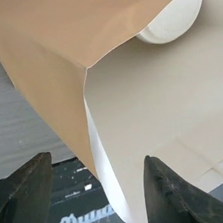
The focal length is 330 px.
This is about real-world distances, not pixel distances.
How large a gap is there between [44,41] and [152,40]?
190 mm

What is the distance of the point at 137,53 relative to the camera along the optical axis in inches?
14.05

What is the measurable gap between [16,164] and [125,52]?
0.21m

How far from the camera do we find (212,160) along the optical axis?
21.7 cm

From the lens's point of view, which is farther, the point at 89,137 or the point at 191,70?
the point at 191,70

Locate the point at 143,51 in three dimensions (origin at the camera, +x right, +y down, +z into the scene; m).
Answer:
(0.034, -0.064, 0.356)

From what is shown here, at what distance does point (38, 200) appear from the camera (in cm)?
11.7

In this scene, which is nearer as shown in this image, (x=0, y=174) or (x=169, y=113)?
(x=169, y=113)

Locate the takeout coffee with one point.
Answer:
(170, 13)

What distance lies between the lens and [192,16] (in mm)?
335

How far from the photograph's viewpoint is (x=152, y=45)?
362mm

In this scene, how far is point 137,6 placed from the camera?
5.48 inches

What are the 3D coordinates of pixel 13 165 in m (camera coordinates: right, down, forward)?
(-0.130, 0.072, 0.428)

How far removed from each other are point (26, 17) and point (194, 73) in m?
0.16

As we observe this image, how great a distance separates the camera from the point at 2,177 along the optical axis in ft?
1.39

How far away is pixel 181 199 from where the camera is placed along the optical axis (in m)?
0.09

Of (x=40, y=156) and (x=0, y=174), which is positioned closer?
(x=40, y=156)

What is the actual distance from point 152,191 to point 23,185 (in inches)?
1.90
